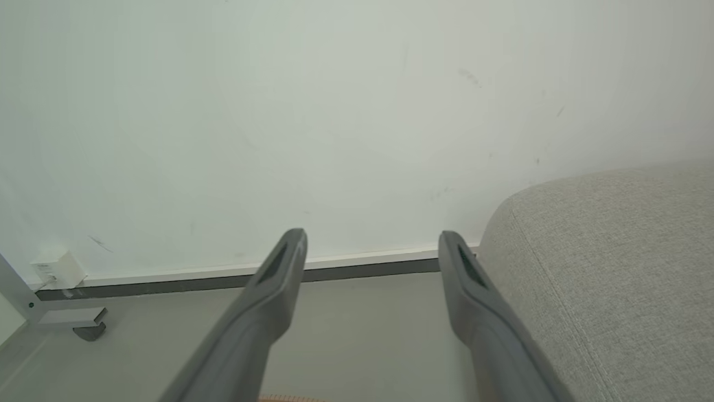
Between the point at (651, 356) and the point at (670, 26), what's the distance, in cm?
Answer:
~57.9 centimetres
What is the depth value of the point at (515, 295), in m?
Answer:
~0.325 metres
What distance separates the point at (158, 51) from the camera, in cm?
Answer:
~61.4 centimetres
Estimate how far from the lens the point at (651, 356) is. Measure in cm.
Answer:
~19.8 centimetres
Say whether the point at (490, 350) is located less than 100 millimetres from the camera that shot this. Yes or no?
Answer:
Yes
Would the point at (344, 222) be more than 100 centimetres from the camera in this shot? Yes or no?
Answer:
No
